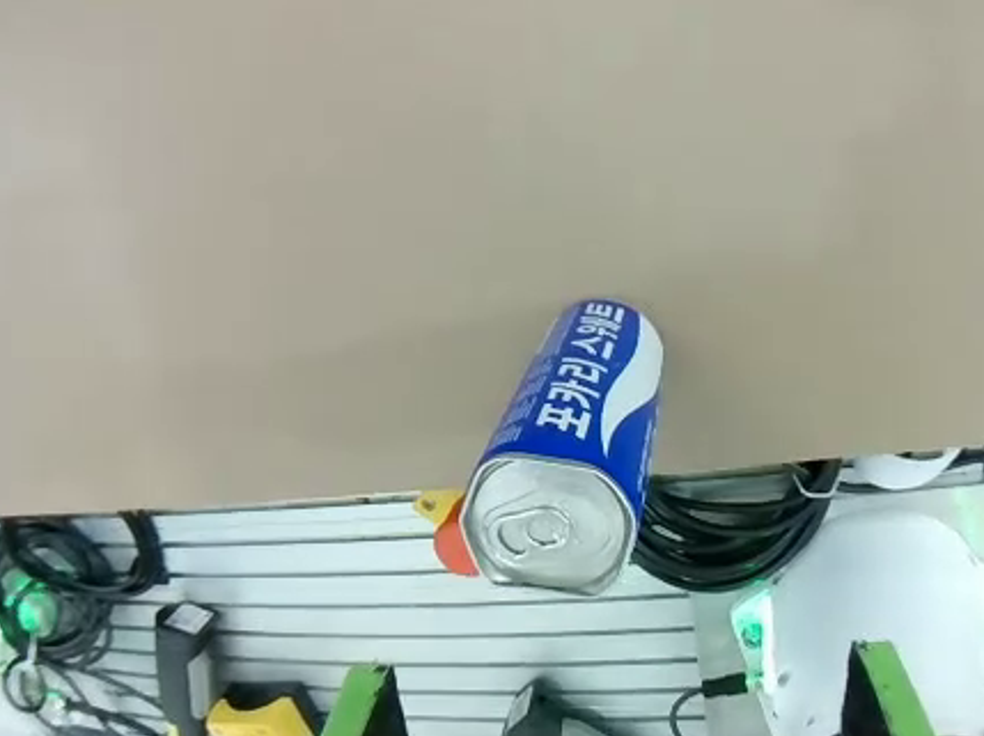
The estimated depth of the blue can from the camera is 22.3 centimetres.
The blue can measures 4.6 centimetres across.
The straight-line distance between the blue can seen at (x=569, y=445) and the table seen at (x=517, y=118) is 13.8 centimetres.
